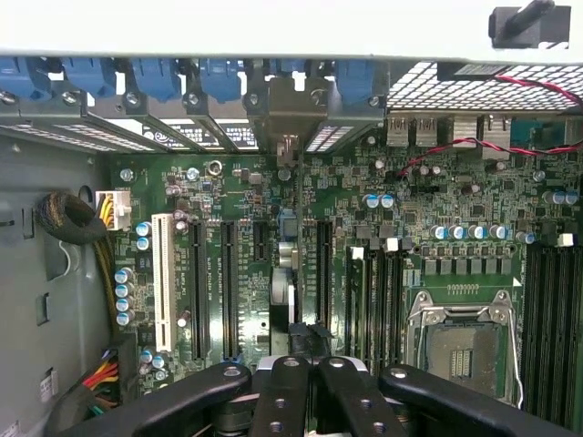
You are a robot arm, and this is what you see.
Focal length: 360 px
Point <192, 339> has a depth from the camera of twenty-three centimetres.
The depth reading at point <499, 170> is twenty-three centimetres.
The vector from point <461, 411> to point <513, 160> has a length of twenty-one centimetres.
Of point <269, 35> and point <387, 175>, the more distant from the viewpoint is point <387, 175>.
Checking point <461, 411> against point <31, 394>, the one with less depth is point <461, 411>.
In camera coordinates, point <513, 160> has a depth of twenty-four centimetres.
